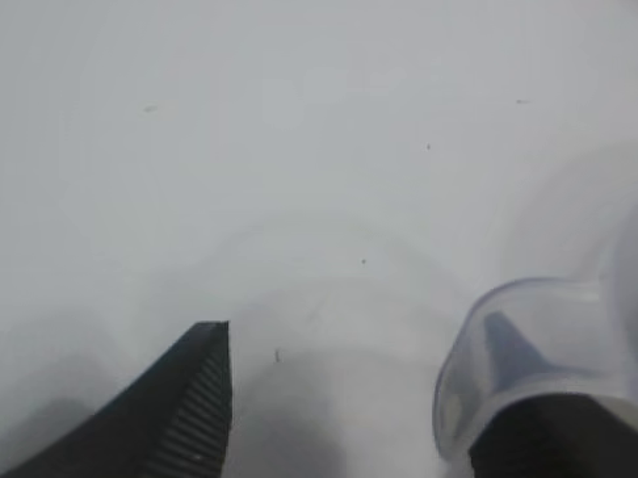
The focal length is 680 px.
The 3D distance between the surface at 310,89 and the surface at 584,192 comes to 0.105 m.
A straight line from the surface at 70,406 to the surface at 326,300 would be 0.065 m long.
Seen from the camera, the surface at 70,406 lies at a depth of 0.152 m.
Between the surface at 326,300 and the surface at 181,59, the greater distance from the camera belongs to the surface at 181,59.
